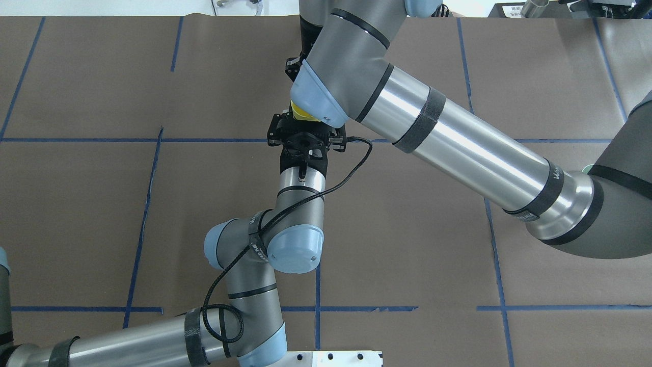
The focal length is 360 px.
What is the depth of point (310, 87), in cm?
38.7
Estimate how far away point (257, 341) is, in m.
0.515
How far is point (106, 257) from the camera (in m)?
0.791
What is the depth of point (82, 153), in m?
0.883
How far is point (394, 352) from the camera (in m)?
0.728
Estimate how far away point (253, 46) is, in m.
1.001
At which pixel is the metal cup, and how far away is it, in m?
(532, 9), 1.077 m
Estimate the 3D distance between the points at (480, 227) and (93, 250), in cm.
87.5
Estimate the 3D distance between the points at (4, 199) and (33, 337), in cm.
33.3
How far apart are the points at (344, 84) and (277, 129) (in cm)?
27.2
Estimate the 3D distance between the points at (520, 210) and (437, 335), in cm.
43.0
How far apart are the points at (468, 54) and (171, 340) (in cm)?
97.7
